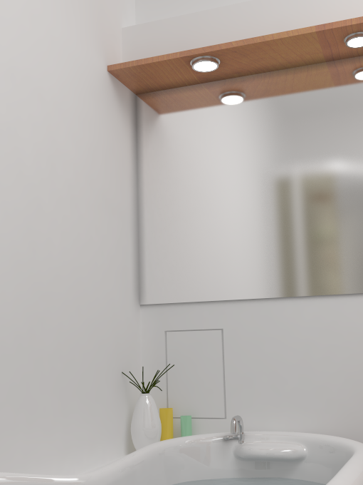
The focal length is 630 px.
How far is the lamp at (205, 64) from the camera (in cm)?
237.8
